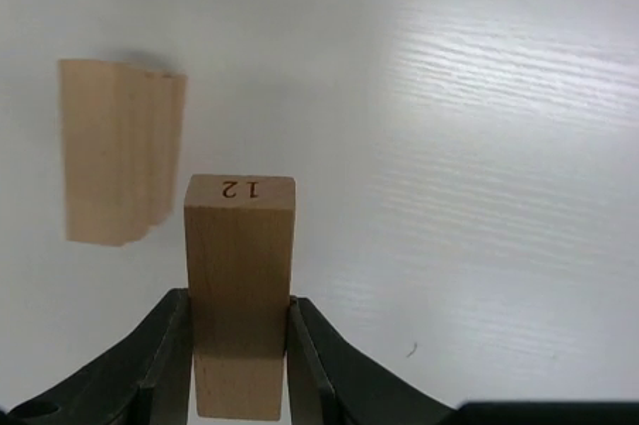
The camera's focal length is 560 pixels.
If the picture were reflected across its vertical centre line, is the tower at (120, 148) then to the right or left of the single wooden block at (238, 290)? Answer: right
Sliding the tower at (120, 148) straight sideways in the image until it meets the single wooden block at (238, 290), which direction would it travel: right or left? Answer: right
